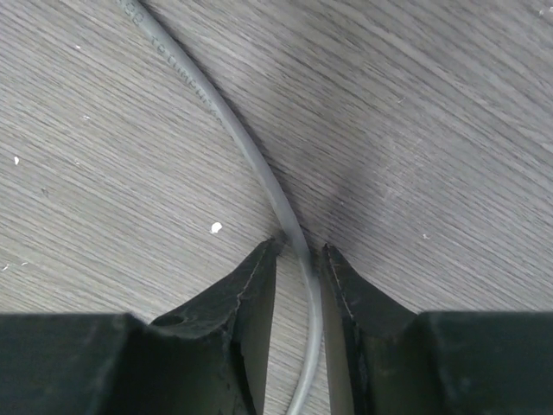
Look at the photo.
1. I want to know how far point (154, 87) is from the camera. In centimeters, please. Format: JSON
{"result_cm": 13.1}
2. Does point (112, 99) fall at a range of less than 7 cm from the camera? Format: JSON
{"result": false}
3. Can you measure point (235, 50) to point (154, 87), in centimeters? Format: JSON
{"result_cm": 3.1}
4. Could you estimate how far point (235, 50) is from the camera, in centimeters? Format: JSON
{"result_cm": 12.2}
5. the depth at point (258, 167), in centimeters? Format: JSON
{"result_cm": 13.2}
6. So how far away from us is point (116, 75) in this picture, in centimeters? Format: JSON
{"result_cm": 13.1}
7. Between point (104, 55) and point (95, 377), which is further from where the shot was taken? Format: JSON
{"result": "point (104, 55)"}
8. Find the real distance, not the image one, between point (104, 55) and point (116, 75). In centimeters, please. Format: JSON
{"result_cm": 0.7}
